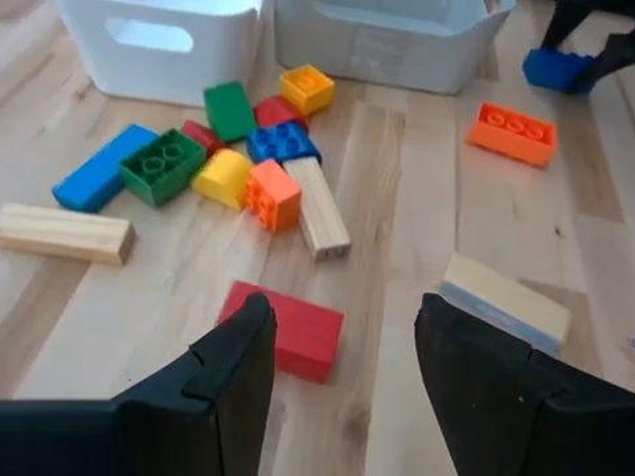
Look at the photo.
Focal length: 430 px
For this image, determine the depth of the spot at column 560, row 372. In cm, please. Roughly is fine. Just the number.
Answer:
7
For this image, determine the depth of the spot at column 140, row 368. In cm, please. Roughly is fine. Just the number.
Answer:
22
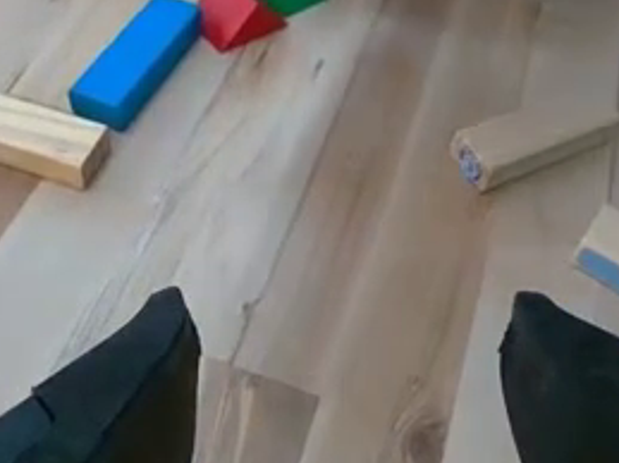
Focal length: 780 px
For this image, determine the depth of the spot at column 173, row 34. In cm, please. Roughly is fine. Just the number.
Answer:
34
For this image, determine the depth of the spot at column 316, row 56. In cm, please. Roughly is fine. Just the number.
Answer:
37
